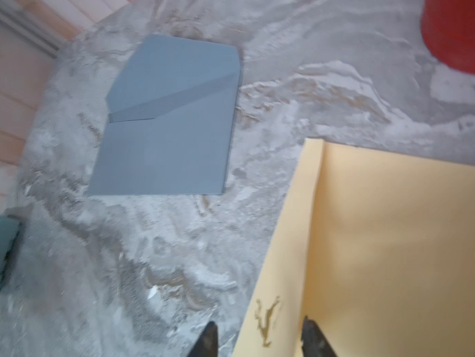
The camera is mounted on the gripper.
[request] What is the forward (approach-axis) distance from the jaw tips to the grey envelope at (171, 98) (inches)?
[reply] 8.0
[request] Distance from the end of the fingers to the paper at (395, 264), please. (Unit: inches)
[reply] 3.0
[request] Which horizontal and vertical shift centers the end effector on the grey envelope (inches)? Positive means right and up.
[reply] (-3.9, +2.8)
